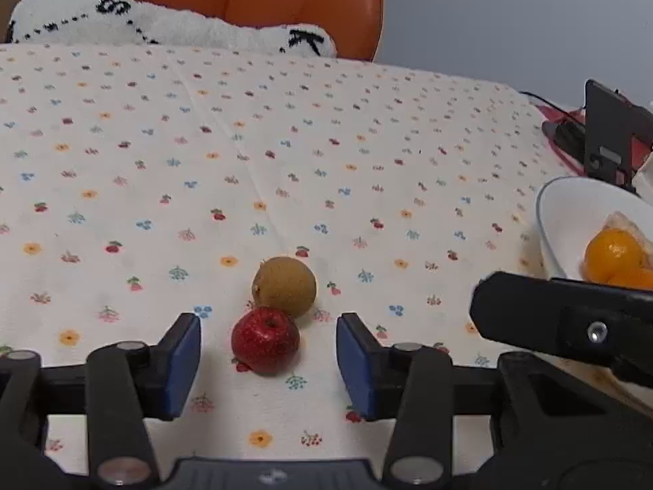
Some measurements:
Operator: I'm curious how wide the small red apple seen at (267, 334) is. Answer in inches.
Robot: 1 in
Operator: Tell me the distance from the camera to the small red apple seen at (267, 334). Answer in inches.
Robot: 7 in
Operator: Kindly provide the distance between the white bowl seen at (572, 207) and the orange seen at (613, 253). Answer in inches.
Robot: 2 in
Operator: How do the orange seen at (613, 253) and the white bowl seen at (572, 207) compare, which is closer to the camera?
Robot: the orange
